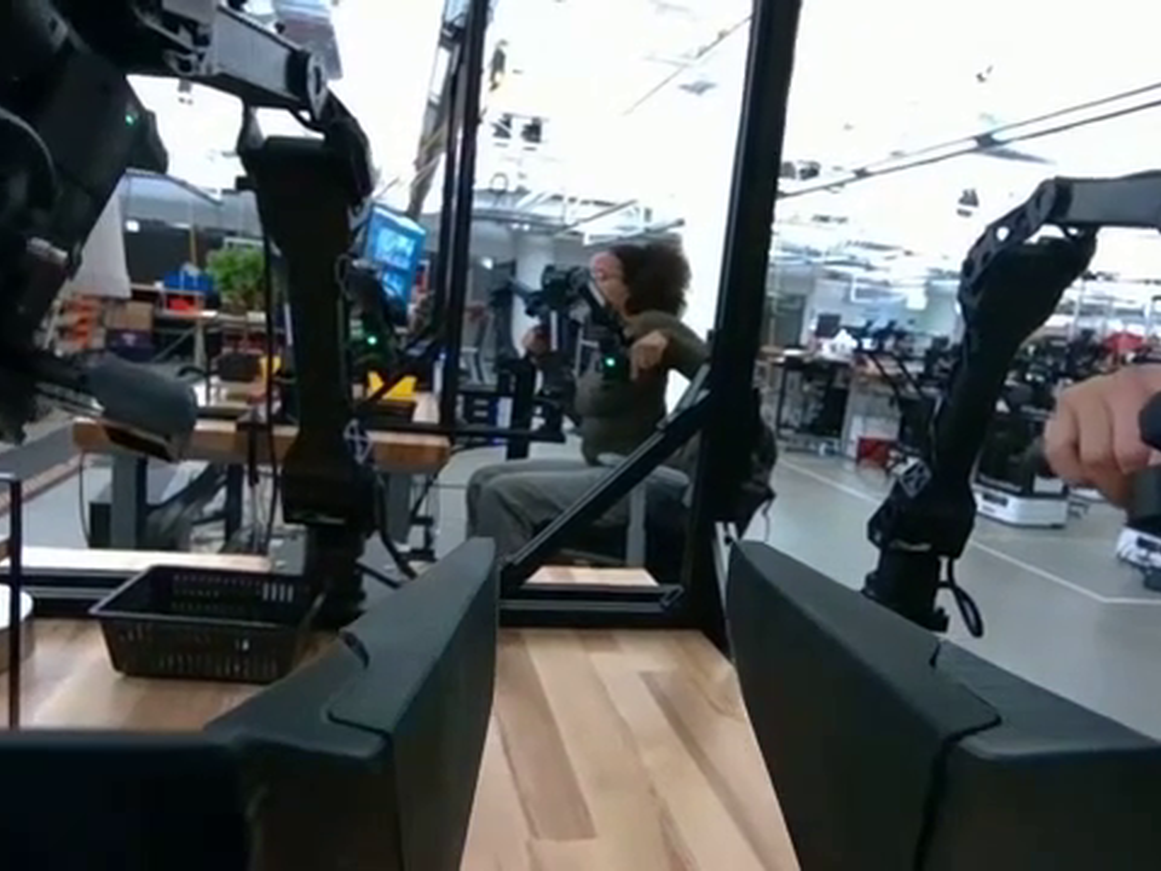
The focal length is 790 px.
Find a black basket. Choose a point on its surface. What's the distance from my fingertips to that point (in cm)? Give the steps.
Where the fingertips would meet: at (629, 579), depth ≈ 11.0 cm
Black basket: at (199, 625), depth ≈ 57.8 cm
Ahead = object depth - fingertip depth = 57.8 - 11.0 = 46.8 cm
Right of the fingertips ≈ -27.5 cm
Down from the fingertips ≈ 11.6 cm
Total distance = sqrt(ahead^2 + right^2 + down^2) = sqrt(46.8^2 + (-27.5)^2 + 11.6^2) = 55.5 cm
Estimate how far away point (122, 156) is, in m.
0.293
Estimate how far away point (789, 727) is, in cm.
8.4
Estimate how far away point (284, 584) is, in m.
0.696
